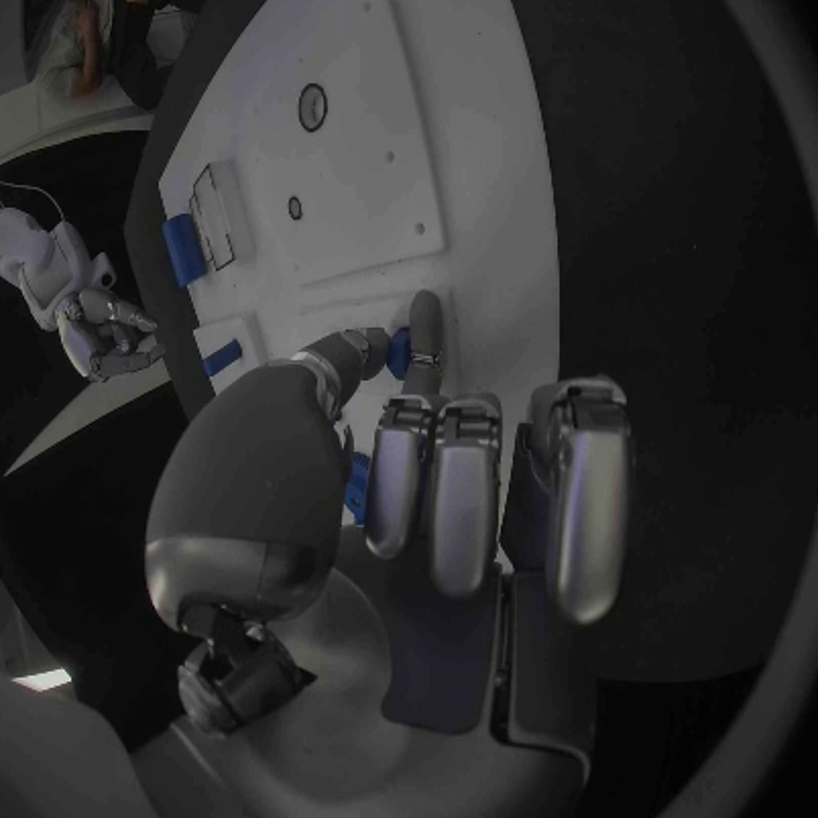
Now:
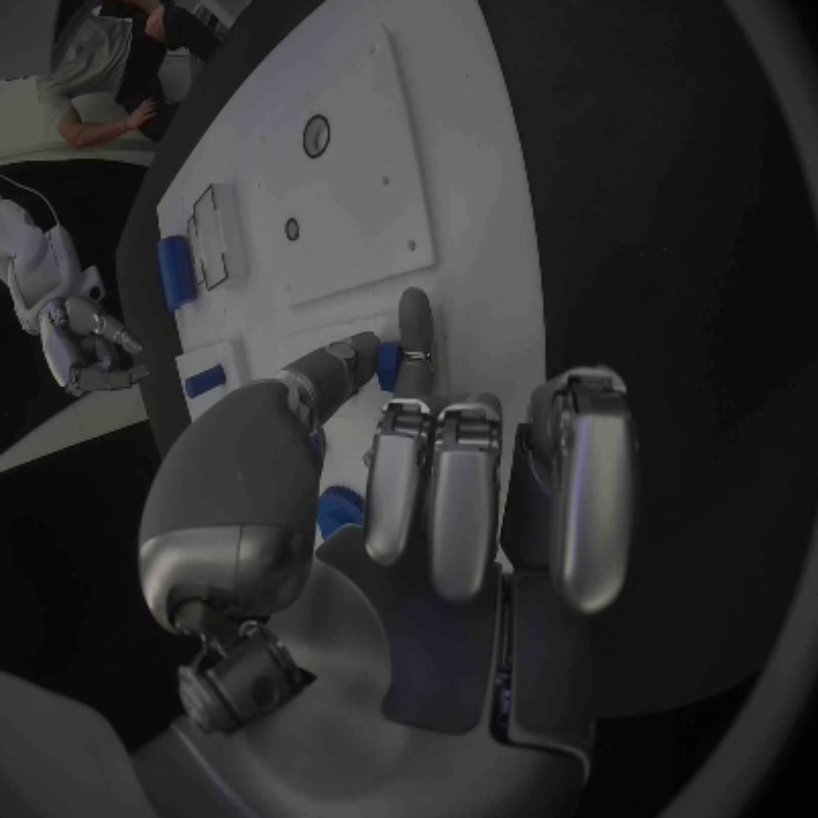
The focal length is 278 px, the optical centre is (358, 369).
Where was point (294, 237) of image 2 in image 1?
[297, 216]
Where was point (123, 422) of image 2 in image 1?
[152, 384]
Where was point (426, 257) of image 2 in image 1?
[436, 241]
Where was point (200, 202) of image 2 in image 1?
[199, 182]
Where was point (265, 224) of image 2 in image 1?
[268, 201]
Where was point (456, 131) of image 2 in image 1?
[467, 99]
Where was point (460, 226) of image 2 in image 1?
[473, 207]
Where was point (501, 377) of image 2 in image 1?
[514, 364]
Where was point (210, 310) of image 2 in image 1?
[221, 285]
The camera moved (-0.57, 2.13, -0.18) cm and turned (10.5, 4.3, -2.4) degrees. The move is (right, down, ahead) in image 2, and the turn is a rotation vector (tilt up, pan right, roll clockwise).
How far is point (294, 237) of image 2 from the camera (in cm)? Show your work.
In image 1: (297, 216)
Lens distortion: too large to triangulate
Depth by eye ≈ 16.9 cm
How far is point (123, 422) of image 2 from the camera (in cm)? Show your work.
In image 1: (152, 384)
Lens distortion: too large to triangulate
Depth by eye ≈ 107.6 cm
